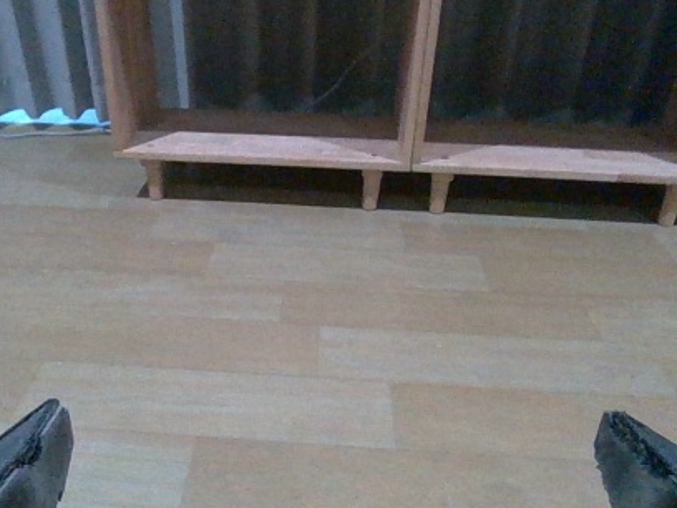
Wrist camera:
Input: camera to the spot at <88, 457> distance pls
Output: From the look of it, the spot at <88, 457> is 73.9 cm from the camera.
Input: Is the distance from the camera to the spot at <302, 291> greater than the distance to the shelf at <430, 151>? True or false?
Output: False.
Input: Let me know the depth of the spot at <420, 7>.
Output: The camera's distance to the spot at <420, 7> comes out to 119.2 cm.
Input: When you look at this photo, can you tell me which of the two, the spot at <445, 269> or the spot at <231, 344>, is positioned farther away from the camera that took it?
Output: As for the spot at <445, 269> and the spot at <231, 344>, the farther away is the spot at <445, 269>.
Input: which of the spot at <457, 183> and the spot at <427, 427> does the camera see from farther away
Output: Looking at the spot at <457, 183> and the spot at <427, 427>, the one further back is the spot at <457, 183>.
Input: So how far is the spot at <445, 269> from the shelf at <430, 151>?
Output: As the crow flies, the spot at <445, 269> to the shelf at <430, 151> is 33.7 cm.
